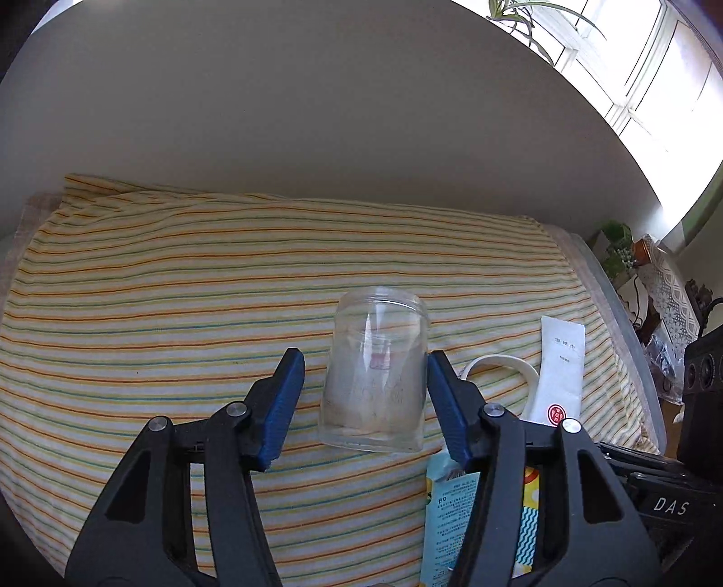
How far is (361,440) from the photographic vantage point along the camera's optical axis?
0.297ft

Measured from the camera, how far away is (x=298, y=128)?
0.157 metres

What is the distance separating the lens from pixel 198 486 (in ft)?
0.259

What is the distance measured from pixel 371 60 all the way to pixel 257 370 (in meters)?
0.187

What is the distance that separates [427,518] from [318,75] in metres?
0.236

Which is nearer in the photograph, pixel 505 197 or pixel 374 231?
pixel 374 231

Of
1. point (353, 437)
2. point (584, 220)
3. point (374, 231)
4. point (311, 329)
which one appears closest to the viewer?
point (353, 437)

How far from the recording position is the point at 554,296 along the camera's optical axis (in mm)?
219

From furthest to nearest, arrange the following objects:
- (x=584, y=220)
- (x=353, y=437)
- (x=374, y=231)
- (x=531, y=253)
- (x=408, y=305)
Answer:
(x=584, y=220), (x=531, y=253), (x=374, y=231), (x=408, y=305), (x=353, y=437)

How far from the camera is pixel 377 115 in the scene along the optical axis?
0.165 m

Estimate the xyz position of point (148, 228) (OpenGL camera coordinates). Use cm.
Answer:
(-14.3, 3.8, -14.3)

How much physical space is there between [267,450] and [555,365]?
0.661ft

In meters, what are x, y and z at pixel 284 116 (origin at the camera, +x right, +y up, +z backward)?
(-0.049, 0.107, -0.147)

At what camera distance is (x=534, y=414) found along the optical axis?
0.139 m

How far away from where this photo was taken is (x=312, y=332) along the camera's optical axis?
13.9cm

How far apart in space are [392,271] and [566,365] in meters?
0.160

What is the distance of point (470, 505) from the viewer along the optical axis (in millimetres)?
92

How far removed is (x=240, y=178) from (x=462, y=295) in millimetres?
177

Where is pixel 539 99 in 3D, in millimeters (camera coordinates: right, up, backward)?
(163, 173, -174)

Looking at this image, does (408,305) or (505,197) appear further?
(505,197)

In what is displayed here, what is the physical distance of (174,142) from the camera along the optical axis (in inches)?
5.16

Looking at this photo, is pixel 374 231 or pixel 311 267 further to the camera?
pixel 374 231

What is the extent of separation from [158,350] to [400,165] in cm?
20.9
